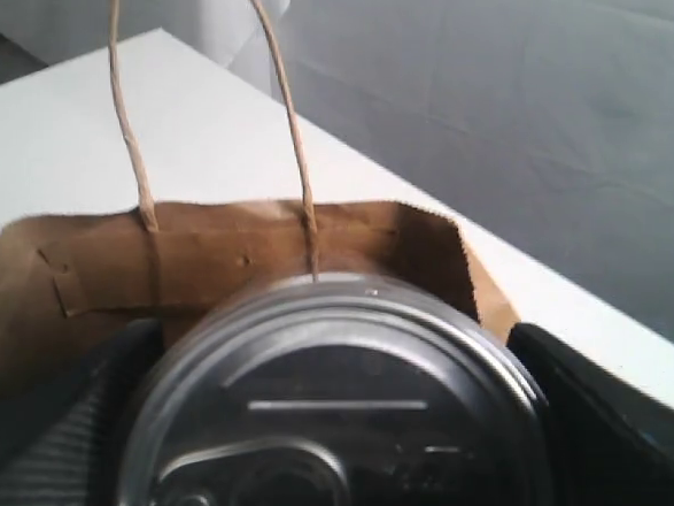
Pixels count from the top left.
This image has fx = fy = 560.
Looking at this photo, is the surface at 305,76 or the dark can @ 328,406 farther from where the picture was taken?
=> the surface at 305,76
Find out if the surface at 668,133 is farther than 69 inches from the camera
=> no
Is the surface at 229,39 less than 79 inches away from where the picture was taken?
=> yes
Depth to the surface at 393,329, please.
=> 4.0 inches
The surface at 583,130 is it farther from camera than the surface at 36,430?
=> yes
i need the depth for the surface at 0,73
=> 70.3 inches
